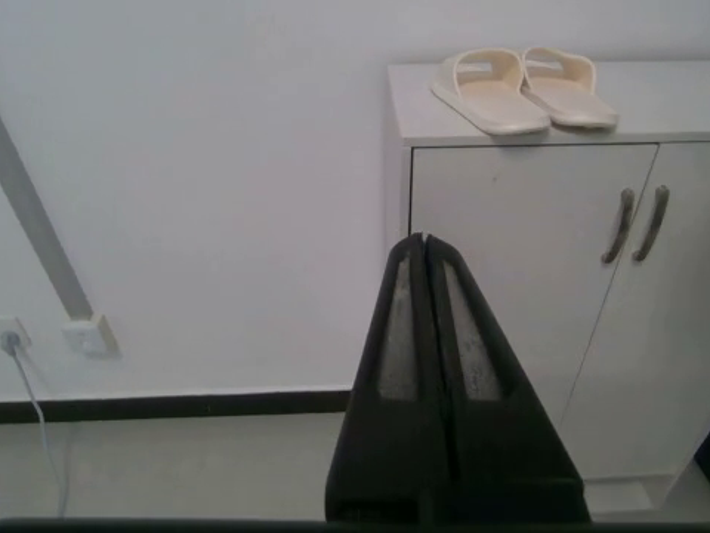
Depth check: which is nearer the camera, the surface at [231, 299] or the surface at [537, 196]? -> The surface at [537, 196]
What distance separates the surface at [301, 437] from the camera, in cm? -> 94.0 centimeters
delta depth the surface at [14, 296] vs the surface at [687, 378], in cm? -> 20.8 centimeters
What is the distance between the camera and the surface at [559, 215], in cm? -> 45.1 centimeters
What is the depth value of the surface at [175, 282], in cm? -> 79.5 centimeters
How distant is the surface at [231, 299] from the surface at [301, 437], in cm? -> 31.9 centimeters
